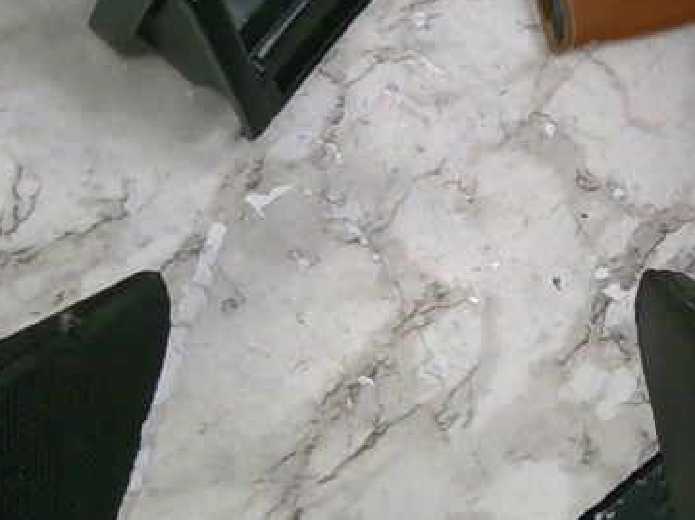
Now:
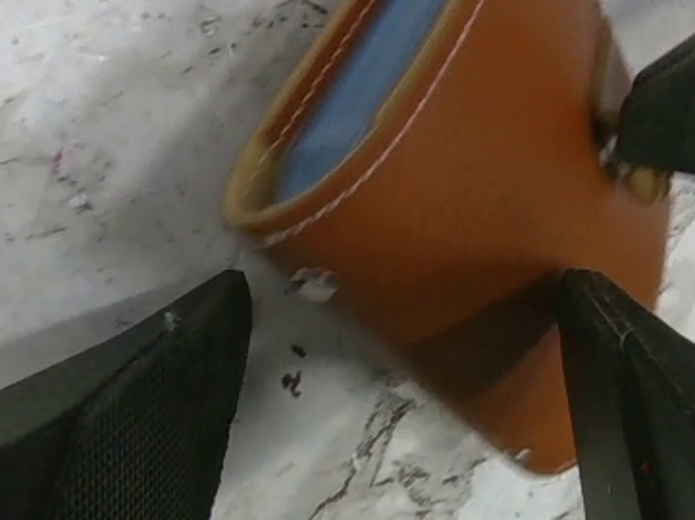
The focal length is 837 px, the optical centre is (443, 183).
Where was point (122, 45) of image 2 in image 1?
[476, 136]
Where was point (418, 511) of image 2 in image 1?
[624, 357]
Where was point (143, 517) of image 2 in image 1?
on the gripper
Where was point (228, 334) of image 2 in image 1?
on the gripper
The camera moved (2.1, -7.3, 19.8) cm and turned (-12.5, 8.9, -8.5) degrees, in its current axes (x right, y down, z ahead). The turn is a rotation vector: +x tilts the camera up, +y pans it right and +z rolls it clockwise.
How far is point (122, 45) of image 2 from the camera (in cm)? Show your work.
Match in image 1: (476, 136)
Lens distortion: small
With the camera's turn undone = (476, 136) rotated by (12.5, -8.9, 8.5) degrees = (365, -57)
Shift in x = 365 - 122 = 243 px
Pixels from centre = 365 - 443 = -78 px
Depth = (focal length * move right - pixels from centre * move ahead) / shift = (837 * 2.1 - (-78) * 19.8) / 243 = (1757.7 - (-1544.4)) / 243 = 3302.1 / 243 = 13.6 cm
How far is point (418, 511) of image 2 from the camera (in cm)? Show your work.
Match in image 1: (624, 357)
Lens distortion: small
With the camera's turn undone = (624, 357) rotated by (12.5, -8.9, 8.5) degrees = (476, 185)
Shift in y = 185 - 511 = -326 px
Pixels from centre = 185 - 183 = 2 px
Depth = (focal length * move down - pixels from centre * move ahead) / shift = (837 * (-7.3) - 2 * 19.8) / (-326) = (-6110.1 - 39.6) / (-326) = -6149.7 / (-326) = 18.9 cm
